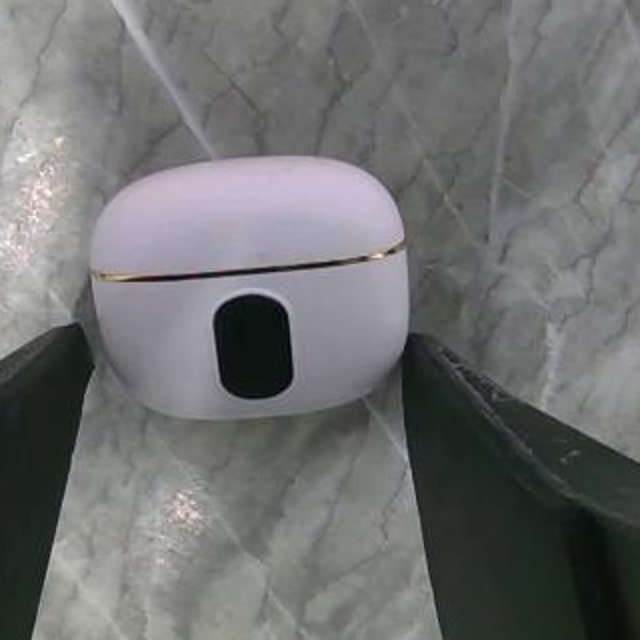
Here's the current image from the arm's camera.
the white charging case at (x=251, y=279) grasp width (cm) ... 5.2
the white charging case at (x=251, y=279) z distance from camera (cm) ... 12.4
